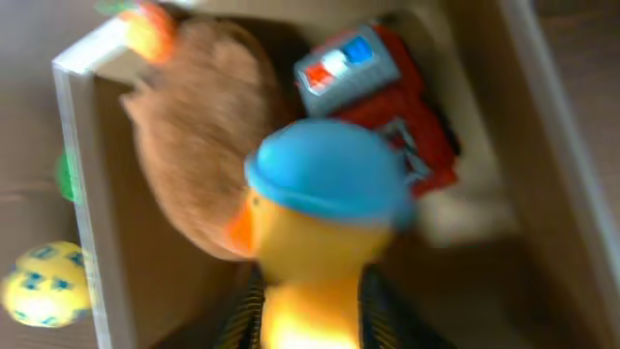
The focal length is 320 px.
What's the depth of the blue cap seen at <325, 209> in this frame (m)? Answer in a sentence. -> Along the camera's viewing axis, the blue cap seen at <325, 209> is 0.09 meters out.
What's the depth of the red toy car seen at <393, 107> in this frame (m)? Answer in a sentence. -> Along the camera's viewing axis, the red toy car seen at <393, 107> is 0.12 meters out.
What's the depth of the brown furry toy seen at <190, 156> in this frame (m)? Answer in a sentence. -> Along the camera's viewing axis, the brown furry toy seen at <190, 156> is 0.12 meters out.
